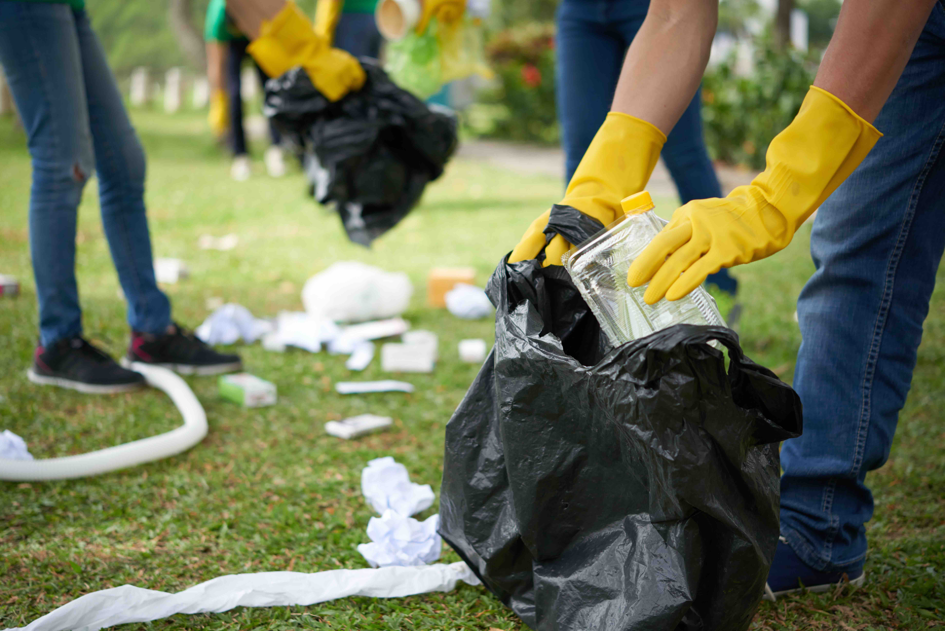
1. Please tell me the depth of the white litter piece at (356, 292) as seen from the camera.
2.254 m
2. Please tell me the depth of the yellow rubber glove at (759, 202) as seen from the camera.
1.129 m
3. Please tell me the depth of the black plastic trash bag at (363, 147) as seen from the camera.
1.945 m
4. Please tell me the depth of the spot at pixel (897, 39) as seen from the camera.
1.099 m
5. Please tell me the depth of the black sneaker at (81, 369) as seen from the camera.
1.794 m
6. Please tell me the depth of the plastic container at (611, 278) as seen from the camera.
1.203 m
